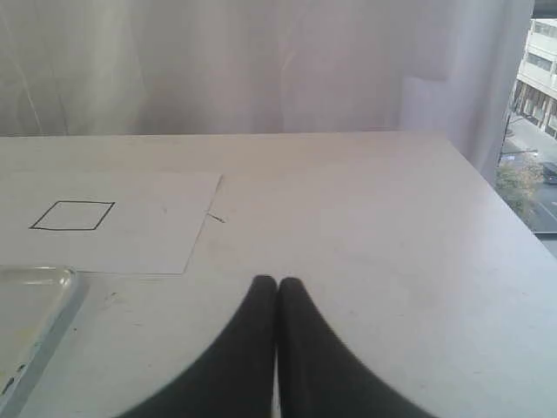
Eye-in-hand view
Question: sideways offset the paper sheet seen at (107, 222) vs gripper
In metres, please. Just the number. Positive means right.
Answer: -0.197

Question: Along the gripper's forward direction, how far do the fingertips have left to the paper sheet, in metres? Just the number.
Answer: 0.367

